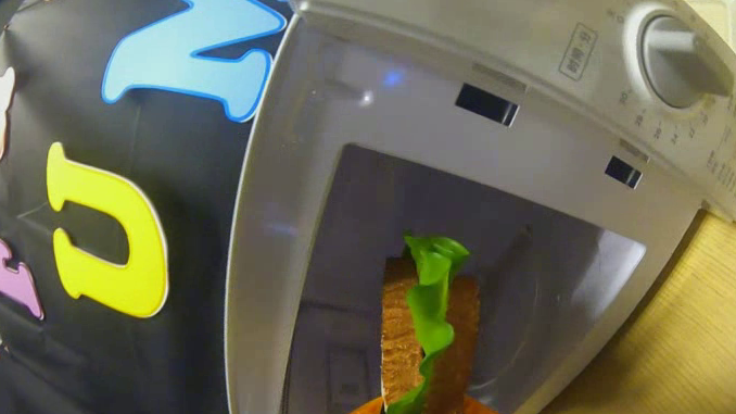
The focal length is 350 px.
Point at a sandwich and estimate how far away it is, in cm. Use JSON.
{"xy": [428, 296], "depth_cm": 10.7}
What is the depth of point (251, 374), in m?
0.14
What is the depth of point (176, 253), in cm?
41.2
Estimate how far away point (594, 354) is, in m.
0.21
